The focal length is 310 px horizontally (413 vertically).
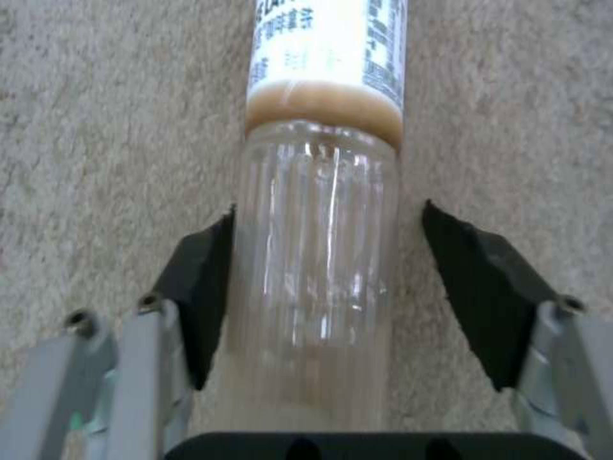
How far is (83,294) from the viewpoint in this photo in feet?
0.479

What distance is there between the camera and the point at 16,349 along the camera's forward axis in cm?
14.7

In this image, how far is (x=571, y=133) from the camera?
4.62 inches

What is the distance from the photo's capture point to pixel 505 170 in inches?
4.71

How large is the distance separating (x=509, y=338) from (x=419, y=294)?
3.9 cm

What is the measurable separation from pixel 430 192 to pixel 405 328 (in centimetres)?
4.1

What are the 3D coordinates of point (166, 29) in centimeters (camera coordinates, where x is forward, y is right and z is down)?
(15.2, -6.8, -7.4)

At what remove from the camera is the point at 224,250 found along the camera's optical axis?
0.358 feet

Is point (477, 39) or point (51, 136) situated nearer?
point (477, 39)

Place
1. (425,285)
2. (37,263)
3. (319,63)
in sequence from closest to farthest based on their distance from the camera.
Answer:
1. (319,63)
2. (425,285)
3. (37,263)

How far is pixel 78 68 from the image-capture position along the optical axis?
0.158 metres

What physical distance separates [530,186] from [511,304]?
54 mm

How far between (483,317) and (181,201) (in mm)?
125

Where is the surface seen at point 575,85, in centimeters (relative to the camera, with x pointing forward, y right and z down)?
(11.9, 10.3, -4.2)

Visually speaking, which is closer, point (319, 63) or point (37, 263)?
point (319, 63)

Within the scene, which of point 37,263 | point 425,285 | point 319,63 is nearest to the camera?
point 319,63

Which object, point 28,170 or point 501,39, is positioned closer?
point 501,39

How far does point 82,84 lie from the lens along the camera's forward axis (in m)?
0.157

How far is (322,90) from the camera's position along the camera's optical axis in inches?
3.81

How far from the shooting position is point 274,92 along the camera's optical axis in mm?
100

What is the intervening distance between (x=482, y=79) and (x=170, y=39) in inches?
5.57

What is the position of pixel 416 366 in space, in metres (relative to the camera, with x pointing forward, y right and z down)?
(0.119, 0.042, 0.039)

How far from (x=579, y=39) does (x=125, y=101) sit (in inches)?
7.76
